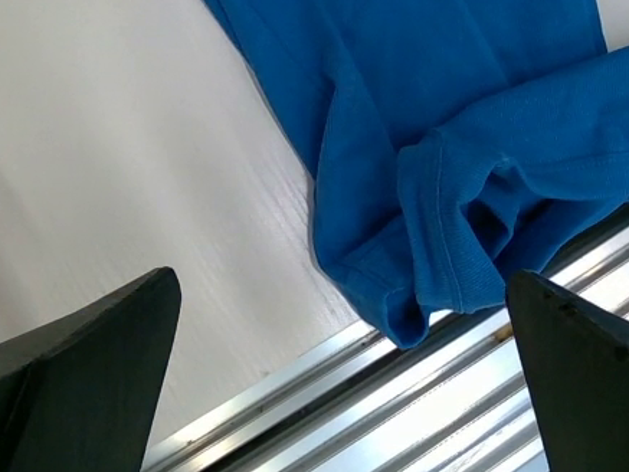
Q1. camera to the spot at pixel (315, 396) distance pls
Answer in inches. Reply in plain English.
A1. The spot at pixel (315, 396) sits 12.5 in from the camera.

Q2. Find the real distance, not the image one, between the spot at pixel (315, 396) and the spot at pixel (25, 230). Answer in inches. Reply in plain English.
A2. The straight-line distance between the spot at pixel (315, 396) and the spot at pixel (25, 230) is 6.9 in.

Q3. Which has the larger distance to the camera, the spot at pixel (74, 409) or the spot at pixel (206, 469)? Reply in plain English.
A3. Of the spot at pixel (74, 409) and the spot at pixel (206, 469), the one with the larger depth is the spot at pixel (206, 469).

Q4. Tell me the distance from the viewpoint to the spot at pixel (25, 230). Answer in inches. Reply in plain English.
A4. From the lens, the spot at pixel (25, 230) is about 11.7 in away.

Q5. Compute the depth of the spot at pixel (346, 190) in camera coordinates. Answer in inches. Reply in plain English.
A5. In this image, the depth of the spot at pixel (346, 190) is roughly 11.7 in.

